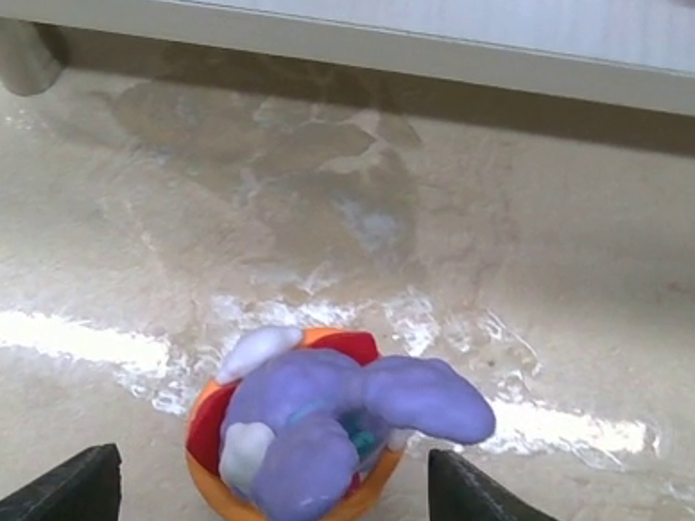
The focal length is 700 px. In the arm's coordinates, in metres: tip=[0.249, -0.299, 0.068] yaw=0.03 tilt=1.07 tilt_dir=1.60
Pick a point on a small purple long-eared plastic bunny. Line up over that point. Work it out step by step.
Small purple long-eared plastic bunny: pixel (310, 423)
Going straight down, the gripper lands at: (270, 477)
Error right in the picture: about 0.008 m
Error up in the picture: about 0.006 m
Picture right, in the arm's axes = (cos(yaw), sin(yaw)) = (cos(0.03), sin(0.03)) = (1.000, 0.030)
Picture up, in the arm's axes = (-sin(yaw), cos(yaw)) = (-0.030, 1.000)
Move = error right * picture right + error up * picture up = 0.008 * (1.000, 0.030) + 0.006 * (-0.030, 1.000) = (0.008, 0.006) m
Goal = tip + move = (0.249, -0.299) + (0.008, 0.006) = (0.257, -0.293) m
Distance to move = sqrt(0.008^2 + 0.006^2) = 0.010 m
Lined up to begin with (within 0.02 m)? 0.010 < 0.02, so yes
